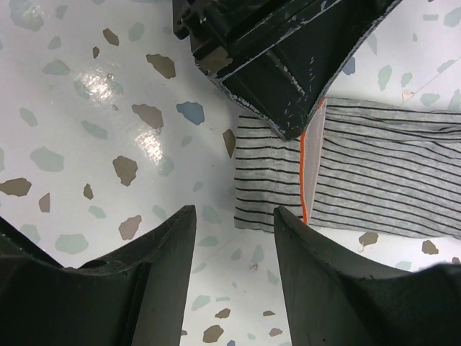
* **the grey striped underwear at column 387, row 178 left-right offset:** 11.3 centimeters right.
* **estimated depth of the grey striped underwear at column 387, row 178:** 20.8 centimeters.
